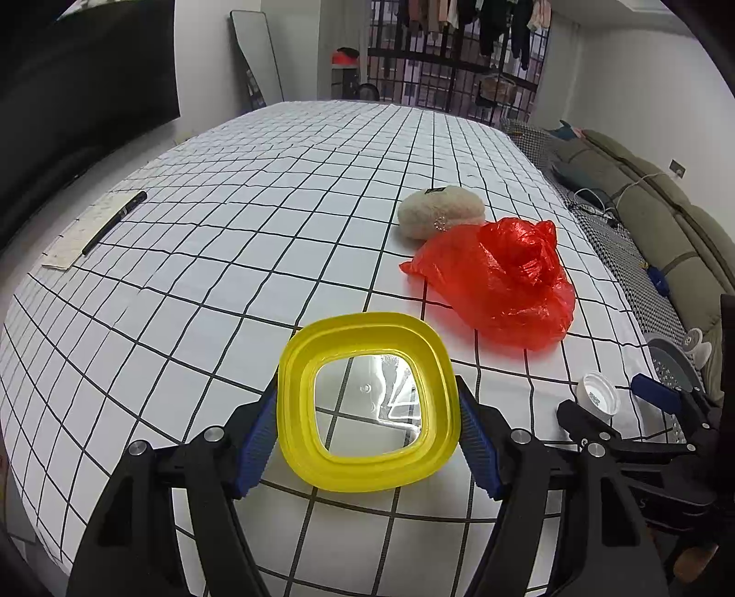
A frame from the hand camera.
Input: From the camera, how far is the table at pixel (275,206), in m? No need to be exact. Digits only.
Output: 0.28
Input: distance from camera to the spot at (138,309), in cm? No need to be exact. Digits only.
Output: 17
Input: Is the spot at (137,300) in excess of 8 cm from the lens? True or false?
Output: True
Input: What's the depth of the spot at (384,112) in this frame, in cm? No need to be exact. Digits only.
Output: 69
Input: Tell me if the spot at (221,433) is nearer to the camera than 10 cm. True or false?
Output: True
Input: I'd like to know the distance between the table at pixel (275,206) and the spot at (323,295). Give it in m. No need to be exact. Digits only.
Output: 0.14
